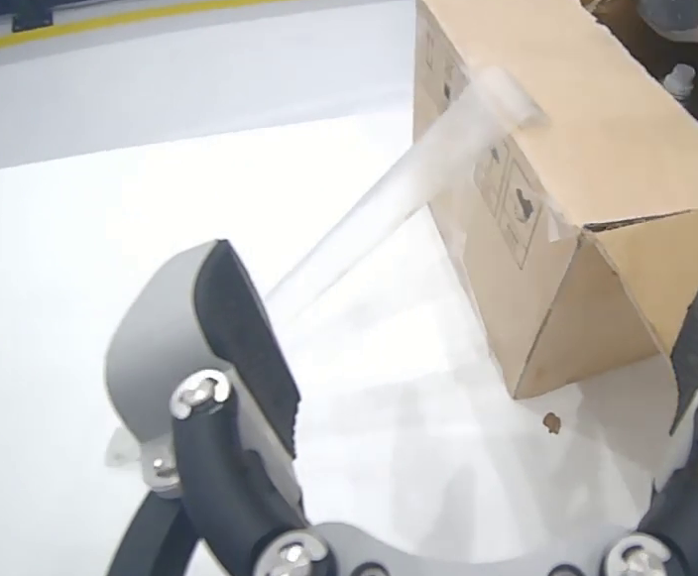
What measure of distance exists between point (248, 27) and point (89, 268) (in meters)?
1.77

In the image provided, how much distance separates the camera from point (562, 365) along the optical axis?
27.2 centimetres

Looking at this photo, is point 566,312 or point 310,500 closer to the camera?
point 566,312

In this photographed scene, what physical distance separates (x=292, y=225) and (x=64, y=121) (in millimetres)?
1476

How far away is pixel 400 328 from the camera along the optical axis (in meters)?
0.34

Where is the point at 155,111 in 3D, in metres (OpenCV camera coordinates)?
(-0.590, -0.544, 1.565)

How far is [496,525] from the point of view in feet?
0.85

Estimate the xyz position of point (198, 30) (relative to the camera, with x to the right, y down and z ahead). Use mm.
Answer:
(-566, -969, 1856)

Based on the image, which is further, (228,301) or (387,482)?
(387,482)

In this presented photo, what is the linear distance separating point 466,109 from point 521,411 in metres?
0.19

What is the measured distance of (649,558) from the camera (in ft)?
0.18

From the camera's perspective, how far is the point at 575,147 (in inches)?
7.88

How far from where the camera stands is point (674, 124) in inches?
8.15

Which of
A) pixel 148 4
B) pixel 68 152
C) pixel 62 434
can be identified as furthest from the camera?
pixel 148 4

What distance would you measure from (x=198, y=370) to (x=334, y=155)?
0.39m

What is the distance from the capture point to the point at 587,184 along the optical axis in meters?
0.19

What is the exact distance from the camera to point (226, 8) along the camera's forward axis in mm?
1947
